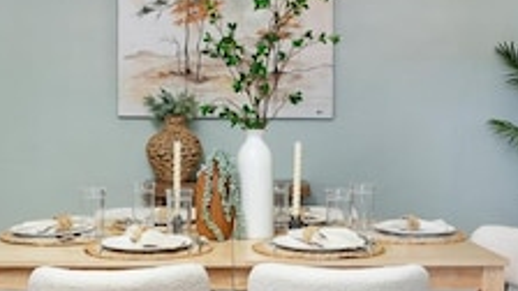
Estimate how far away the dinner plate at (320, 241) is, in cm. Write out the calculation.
Edge pixels: (271, 241), (368, 241)
True size ≈ 29.5 cm
Size in pixels = 368 - 271 = 97 px
Focal length ≈ 660 px
Distance from the camera = focal length × true size / size in pixels = 660 × 29.5 / 97 = 200.7 cm
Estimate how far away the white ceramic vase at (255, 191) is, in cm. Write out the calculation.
Edge pixels: (254, 129), (257, 240)
True size ≈ 36.8 cm
Size in pixels = √((257 - 254)² + (240 - 129)²) = 111 px
Distance from the camera = focal length × true size / size in pixels = 660 × 36.8 / 111 = 218.8 cm
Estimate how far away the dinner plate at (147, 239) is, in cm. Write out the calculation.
Edge pixels: (100, 242), (194, 242)
True size ≈ 28.3 cm
Size in pixels = 194 - 100 = 94 px
Distance from the camera = focal length × true size / size in pixels = 660 × 28.3 / 94 = 198.7 cm
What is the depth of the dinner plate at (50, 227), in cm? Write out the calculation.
Edge pixels: (7, 230), (94, 226)
True size ≈ 29.2 cm
Size in pixels = √((94 - 7)² + (230 - 226)²) = 87 px
Distance from the camera = focal length × true size / size in pixels = 660 × 29.2 / 87 = 221.5 cm
